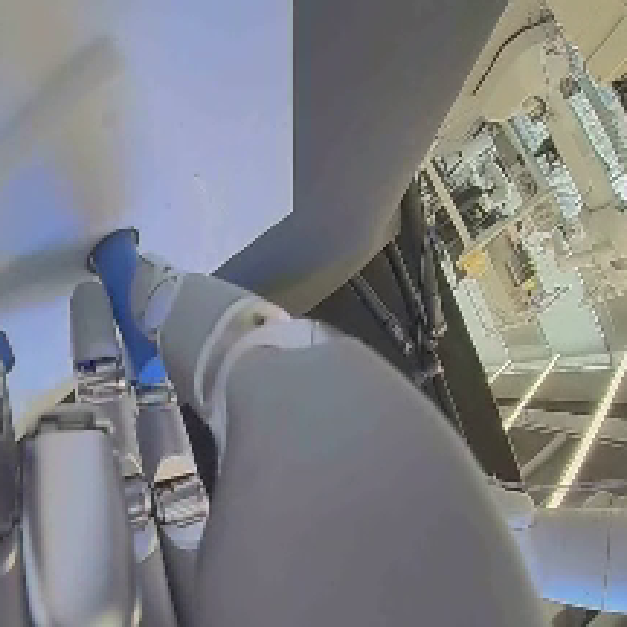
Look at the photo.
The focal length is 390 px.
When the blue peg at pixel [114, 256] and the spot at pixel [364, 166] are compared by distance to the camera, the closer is the blue peg at pixel [114, 256].
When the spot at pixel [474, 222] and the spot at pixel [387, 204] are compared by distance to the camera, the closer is the spot at pixel [387, 204].
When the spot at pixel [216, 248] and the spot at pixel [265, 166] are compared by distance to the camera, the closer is the spot at pixel [265, 166].
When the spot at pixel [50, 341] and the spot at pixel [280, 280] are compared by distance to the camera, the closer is the spot at pixel [50, 341].
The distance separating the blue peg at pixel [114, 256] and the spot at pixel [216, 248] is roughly 0.09 m.
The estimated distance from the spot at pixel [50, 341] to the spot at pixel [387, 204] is 0.33 m.
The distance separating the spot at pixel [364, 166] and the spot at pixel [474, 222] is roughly 3.16 m.
